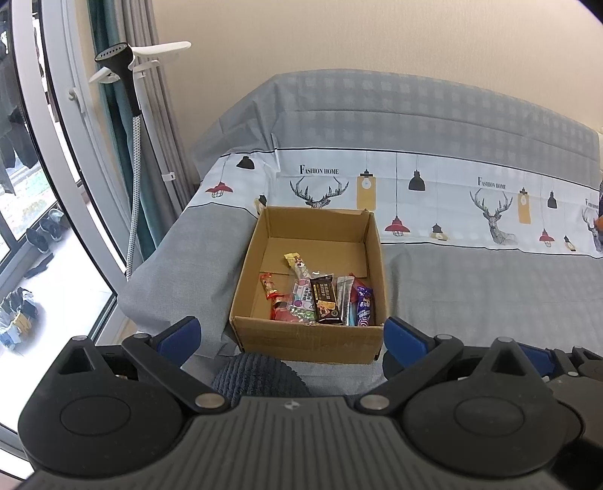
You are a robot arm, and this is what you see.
How do point [287, 129] and point [352, 345] compare, which is closer to the camera? Answer in JSON.

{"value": "point [352, 345]"}

Work out whether the open cardboard box or point [55, 268] is the more distant one. Answer in JSON.

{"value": "point [55, 268]"}

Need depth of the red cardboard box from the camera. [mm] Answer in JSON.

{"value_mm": null}

